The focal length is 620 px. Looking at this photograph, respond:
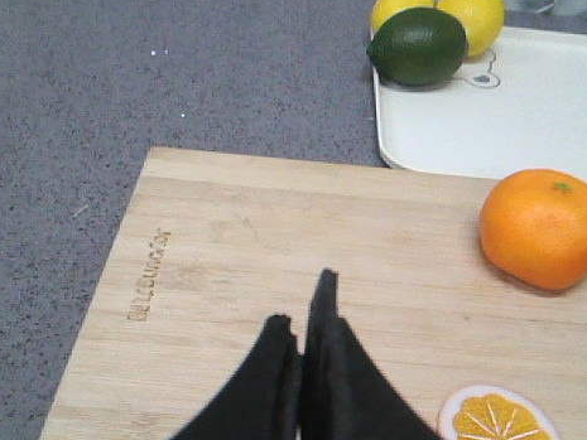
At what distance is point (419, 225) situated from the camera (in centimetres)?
40.2

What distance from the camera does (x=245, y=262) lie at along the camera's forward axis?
36.4cm

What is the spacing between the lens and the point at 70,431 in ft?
0.922

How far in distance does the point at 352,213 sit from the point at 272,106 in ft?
0.516

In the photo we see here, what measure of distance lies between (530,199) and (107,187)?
273mm

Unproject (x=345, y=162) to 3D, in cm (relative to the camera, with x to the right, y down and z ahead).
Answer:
(3.9, -4.4, 46.9)

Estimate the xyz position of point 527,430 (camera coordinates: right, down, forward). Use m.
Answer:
(0.112, 0.101, 0.295)

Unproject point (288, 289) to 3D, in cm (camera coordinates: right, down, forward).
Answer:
(-0.3, 3.9, 35.2)

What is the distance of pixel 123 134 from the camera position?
474 mm

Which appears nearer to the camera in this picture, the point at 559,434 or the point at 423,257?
the point at 559,434

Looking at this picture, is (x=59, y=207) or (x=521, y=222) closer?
(x=521, y=222)

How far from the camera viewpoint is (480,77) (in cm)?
58.3

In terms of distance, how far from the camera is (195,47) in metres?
0.584

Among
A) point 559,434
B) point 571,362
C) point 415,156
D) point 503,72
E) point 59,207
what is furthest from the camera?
point 503,72

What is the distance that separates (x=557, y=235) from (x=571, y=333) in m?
0.057

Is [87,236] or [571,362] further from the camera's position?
[87,236]

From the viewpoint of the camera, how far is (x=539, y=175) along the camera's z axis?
363 millimetres

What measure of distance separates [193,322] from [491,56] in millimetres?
442

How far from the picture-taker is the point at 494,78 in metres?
0.584

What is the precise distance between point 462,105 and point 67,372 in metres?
0.393

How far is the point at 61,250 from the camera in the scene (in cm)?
38.2

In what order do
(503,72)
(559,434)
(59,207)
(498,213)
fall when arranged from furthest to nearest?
(503,72), (59,207), (498,213), (559,434)

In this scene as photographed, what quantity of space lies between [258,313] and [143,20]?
392 mm
